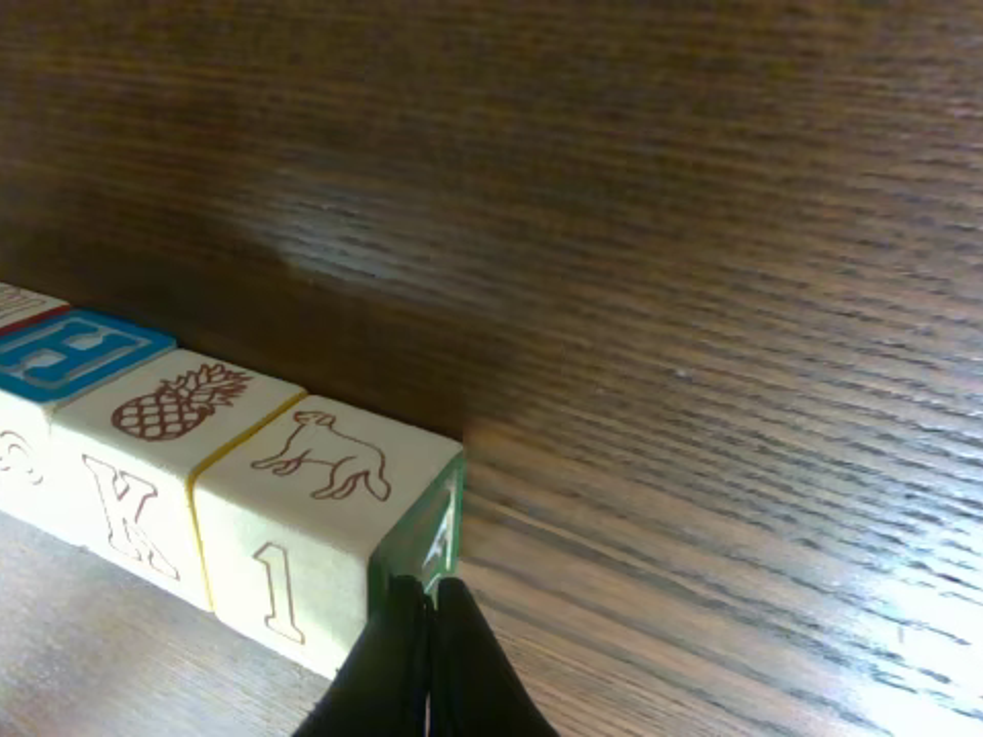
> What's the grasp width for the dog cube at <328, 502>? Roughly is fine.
4 cm.
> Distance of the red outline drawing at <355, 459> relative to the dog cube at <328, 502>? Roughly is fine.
1 cm.
